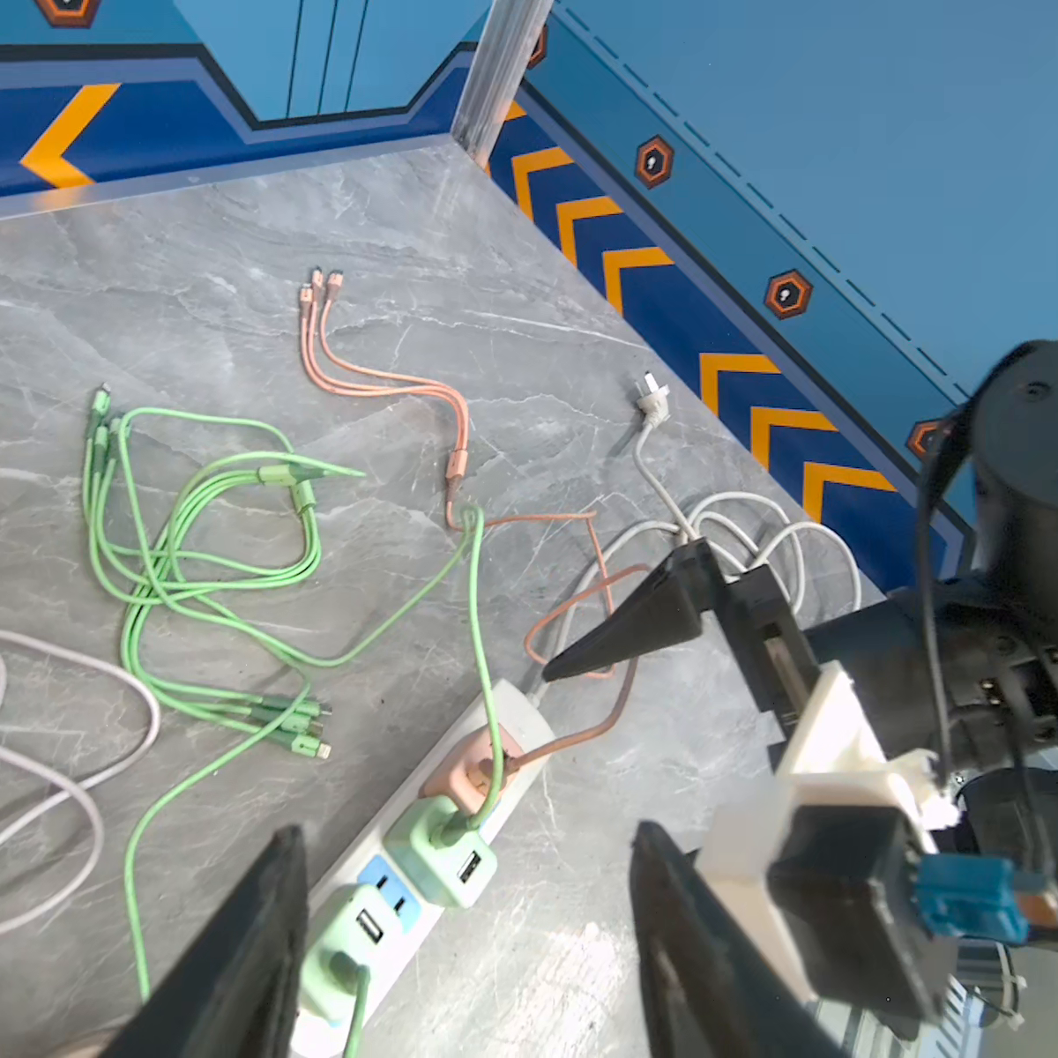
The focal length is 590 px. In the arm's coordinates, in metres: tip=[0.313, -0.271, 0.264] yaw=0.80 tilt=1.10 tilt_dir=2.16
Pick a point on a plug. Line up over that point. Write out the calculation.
Plug: at (435, 850)
Where the gripper would land: (270, 920)
Error right in the image ≈ 0.057 m
Error up in the image ≈ 0.022 m
Image right, in the arm's axes = (cos(yaw), sin(yaw)) = (cos(0.80), sin(0.80)) = (0.697, 0.717)
Image up, in the arm's axes = (-sin(yaw), cos(yaw)) = (-0.717, 0.697)
Move = error right * image right + error up * image up = 0.057 * (0.697, 0.717) + 0.022 * (-0.717, 0.697) = (0.024, 0.056) m
New position = tip + move = (0.313, -0.271) + (0.024, 0.056) = (0.337, -0.215) m
Length of the move = sqrt(0.024^2 + 0.056^2) = 0.061 m
Lined up already (within 0.02 m)? 0.061 >= 0.02, so no
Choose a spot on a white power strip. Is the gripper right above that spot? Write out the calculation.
White power strip: at (518, 711)
Where the gripper would land: (270, 920)
Error right in the image ≈ 0.124 m
Error up in the image ≈ 0.098 m
Image right, in the arm's axes = (cos(yaw), sin(yaw)) = (cos(0.80), sin(0.80)) = (0.697, 0.717)
Image up, in the arm's axes = (-sin(yaw), cos(yaw)) = (-0.717, 0.697)
Move = error right * image right + error up * image up = 0.124 * (0.697, 0.717) + 0.098 * (-0.717, 0.697) = (0.016, 0.157) m
New position = tip + move = (0.313, -0.271) + (0.016, 0.157) = (0.329, -0.114) m
Length of the move = sqrt(0.016^2 + 0.157^2) = 0.158 m
Lined up (within 0.02 m)? 0.158 >= 0.02, so no
